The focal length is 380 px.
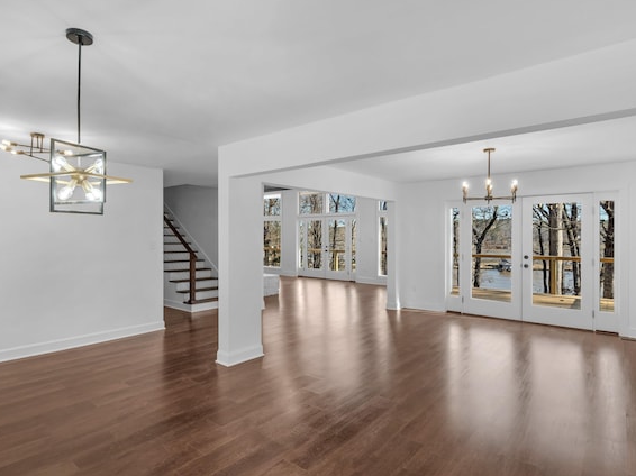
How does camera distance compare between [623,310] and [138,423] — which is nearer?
[138,423]

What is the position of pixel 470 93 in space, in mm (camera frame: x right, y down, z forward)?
(1004, -949, 2473)

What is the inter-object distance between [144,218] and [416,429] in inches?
192

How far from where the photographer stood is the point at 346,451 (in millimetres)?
2558

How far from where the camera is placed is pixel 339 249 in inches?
484

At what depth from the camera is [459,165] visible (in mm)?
5536

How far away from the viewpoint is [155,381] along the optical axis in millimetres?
3858

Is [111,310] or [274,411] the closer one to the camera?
[274,411]

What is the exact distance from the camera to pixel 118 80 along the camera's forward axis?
254 cm

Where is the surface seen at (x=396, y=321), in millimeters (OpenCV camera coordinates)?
(1341, 1438, 6400)

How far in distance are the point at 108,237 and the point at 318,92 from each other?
420 cm

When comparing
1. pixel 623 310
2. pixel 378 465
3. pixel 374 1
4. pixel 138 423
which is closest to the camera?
pixel 374 1

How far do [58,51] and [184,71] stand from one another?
2.17 ft

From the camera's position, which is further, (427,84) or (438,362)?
(438,362)

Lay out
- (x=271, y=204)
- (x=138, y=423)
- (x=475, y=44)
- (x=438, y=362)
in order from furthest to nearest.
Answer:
1. (x=271, y=204)
2. (x=438, y=362)
3. (x=138, y=423)
4. (x=475, y=44)

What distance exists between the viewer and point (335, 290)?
998cm

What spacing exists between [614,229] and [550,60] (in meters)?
4.55

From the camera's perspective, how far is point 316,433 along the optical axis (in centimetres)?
279

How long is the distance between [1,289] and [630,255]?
321 inches

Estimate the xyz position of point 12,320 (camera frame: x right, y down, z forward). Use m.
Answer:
(-3.63, 0.99, 4.55)

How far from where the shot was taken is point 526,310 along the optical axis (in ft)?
20.3

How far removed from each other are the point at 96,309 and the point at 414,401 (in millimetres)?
4432

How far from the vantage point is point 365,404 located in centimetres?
327
